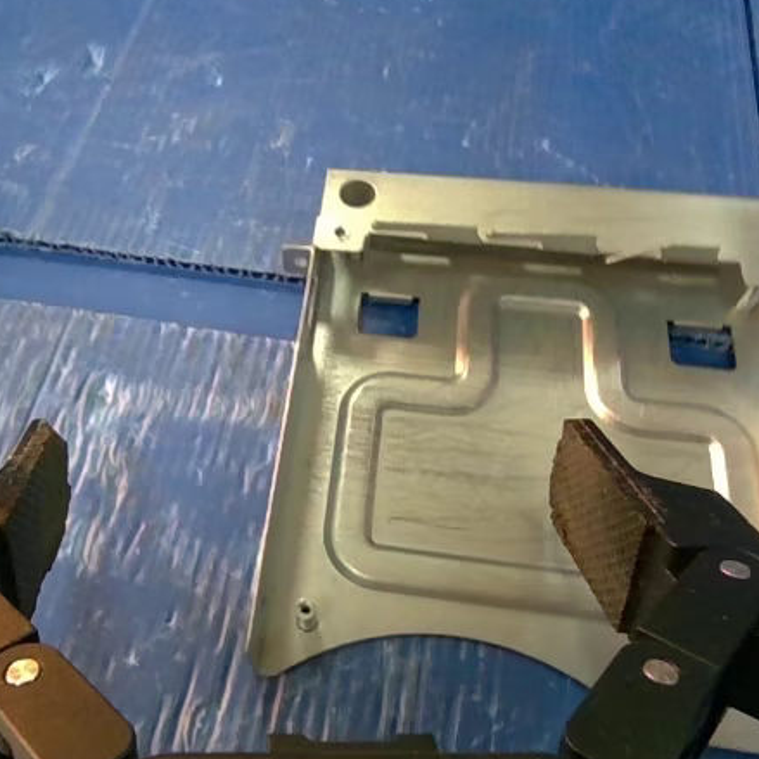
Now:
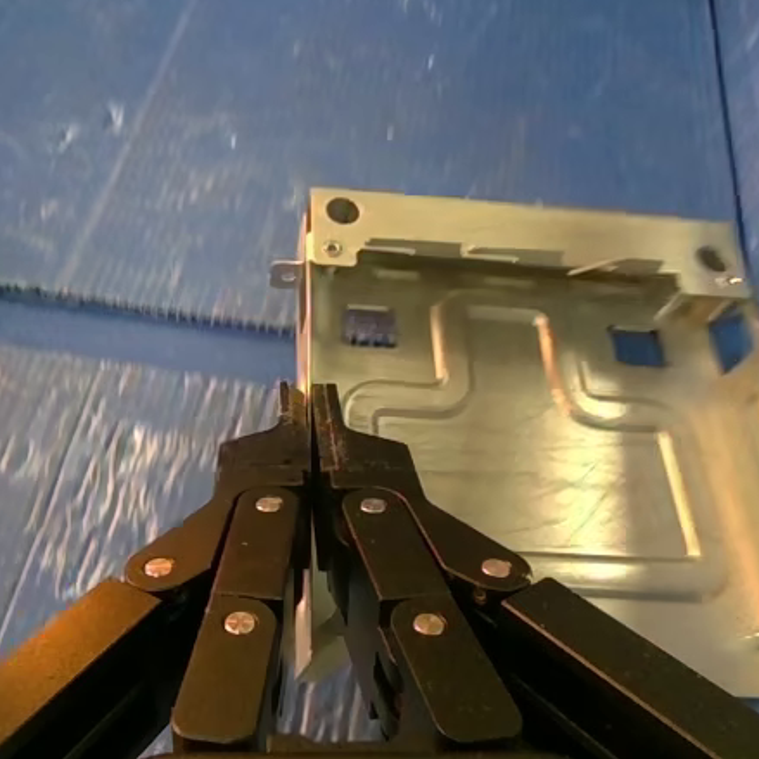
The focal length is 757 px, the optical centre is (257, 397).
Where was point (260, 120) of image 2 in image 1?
[247, 58]
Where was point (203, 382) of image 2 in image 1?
[179, 331]
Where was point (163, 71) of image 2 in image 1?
[147, 10]
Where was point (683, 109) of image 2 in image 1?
[704, 39]
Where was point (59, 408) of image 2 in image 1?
[28, 359]
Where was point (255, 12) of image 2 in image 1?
out of view
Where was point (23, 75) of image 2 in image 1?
[0, 17]
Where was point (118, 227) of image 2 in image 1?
[95, 170]
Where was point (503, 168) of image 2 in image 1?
[508, 104]
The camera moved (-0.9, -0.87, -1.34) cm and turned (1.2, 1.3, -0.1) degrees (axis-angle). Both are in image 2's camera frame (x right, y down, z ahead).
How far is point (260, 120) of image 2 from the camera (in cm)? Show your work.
Same point in image 1: (247, 58)
Lens distortion: small
Without the rotation = (247, 58) rotated by (-1.2, -1.3, 0.1) degrees = (231, 77)
Shift in y = 77 - 120 = -43 px
Pixels from centre = 77 - 397 = -320 px
Depth = (focal length * move down - pixels from centre * move ahead) / shift = (757 * (-0.87) - (-320) * (-1.34)) / (-43) = (-658.59 - 428.8) / (-43) = -1087.39 / (-43) = 25.3 cm
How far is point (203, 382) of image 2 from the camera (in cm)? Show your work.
Same point in image 1: (179, 331)
Lens distortion: small
Without the rotation = (179, 331) rotated by (-1.2, -1.3, 0.1) degrees = (162, 347)
Shift in x = 162 - 203 = -41 px
Pixels from centre = 162 - 257 = -95 px
Depth = (focal length * move right - pixels from centre * move ahead) / shift = (757 * (-0.9) - (-95) * (-1.34)) / (-41) = (-681.3 - 127.3) / (-41) = -808.6 / (-41) = 19.7 cm
